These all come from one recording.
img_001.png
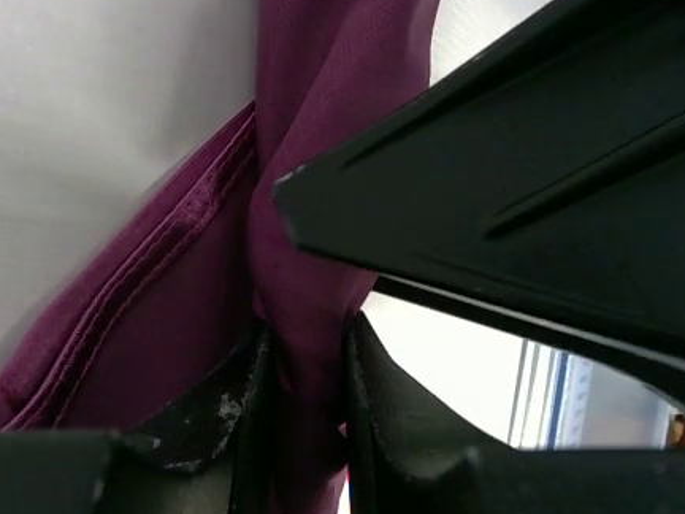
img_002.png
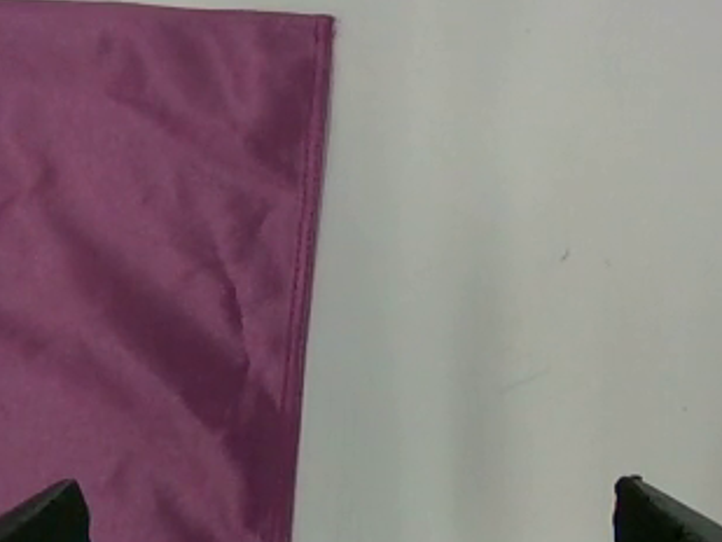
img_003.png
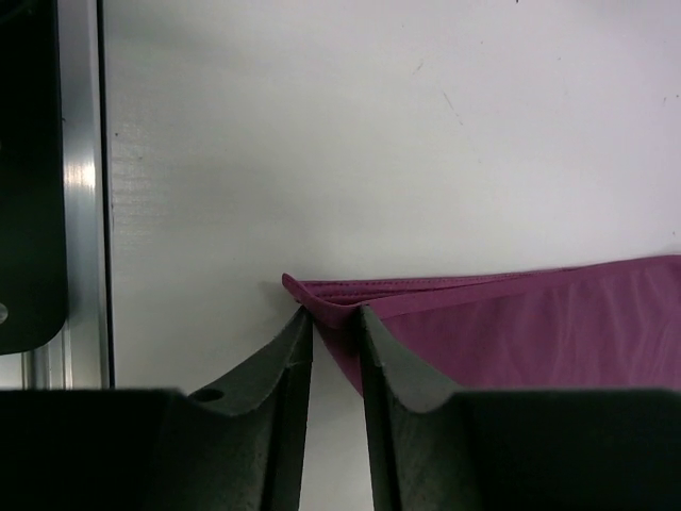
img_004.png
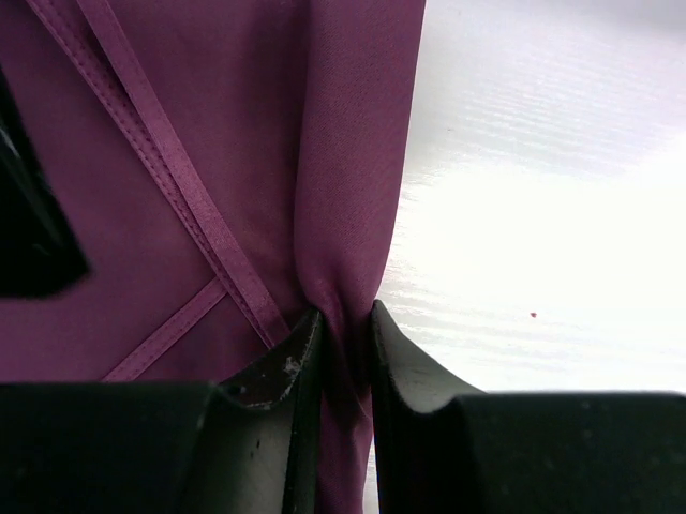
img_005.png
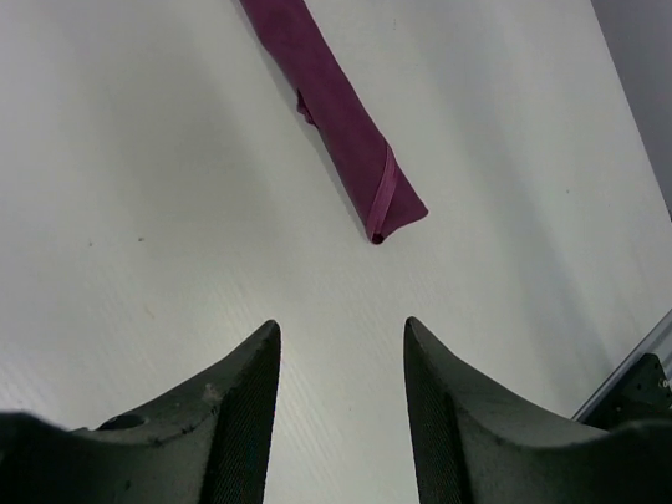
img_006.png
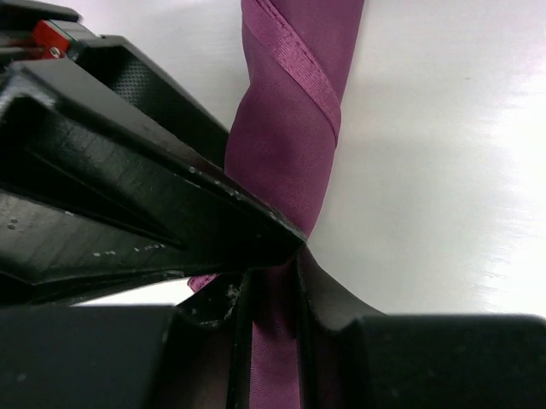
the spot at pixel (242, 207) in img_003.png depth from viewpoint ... 0.143 metres
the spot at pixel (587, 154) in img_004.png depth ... 0.169 metres
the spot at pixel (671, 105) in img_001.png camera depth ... 0.094 metres
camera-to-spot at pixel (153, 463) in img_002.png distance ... 0.326 metres
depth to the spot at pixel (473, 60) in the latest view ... 0.112 metres
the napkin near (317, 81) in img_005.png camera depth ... 0.352 metres
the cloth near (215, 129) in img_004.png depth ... 0.152 metres
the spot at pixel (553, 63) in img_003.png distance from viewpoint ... 0.271 metres
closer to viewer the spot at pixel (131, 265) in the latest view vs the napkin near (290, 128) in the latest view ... the spot at pixel (131, 265) in the latest view
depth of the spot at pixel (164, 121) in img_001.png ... 0.119 metres
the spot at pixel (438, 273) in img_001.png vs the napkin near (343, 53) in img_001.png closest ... the spot at pixel (438, 273) in img_001.png
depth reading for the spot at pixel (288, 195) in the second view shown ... 0.352 metres
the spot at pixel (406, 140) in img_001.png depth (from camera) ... 0.100 metres
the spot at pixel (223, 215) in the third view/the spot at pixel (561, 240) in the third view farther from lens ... the spot at pixel (561, 240) in the third view
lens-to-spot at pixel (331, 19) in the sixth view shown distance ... 0.109 metres
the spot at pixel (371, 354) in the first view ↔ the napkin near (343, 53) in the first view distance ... 0.062 metres
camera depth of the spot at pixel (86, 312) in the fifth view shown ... 0.296 metres
